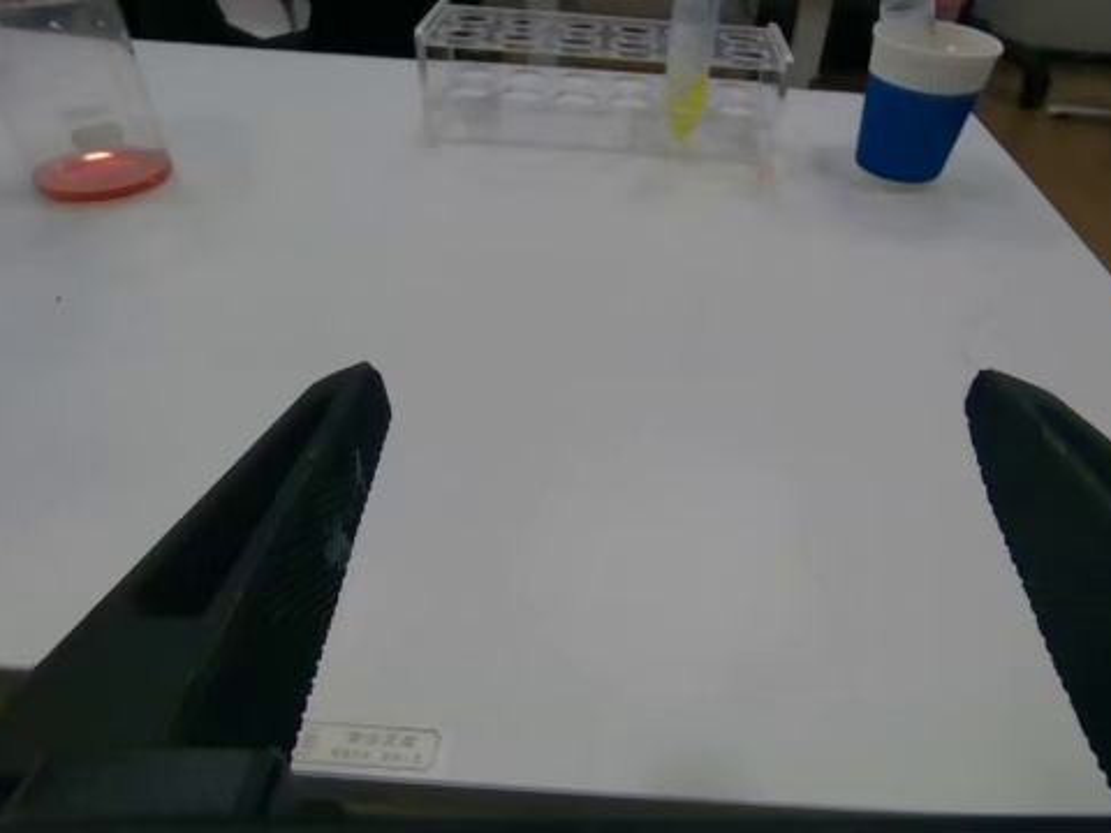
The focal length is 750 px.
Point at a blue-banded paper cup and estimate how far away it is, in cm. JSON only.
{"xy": [929, 70], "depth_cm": 44.4}
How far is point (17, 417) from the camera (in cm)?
30.0
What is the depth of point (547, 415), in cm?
32.3
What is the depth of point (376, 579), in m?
0.256
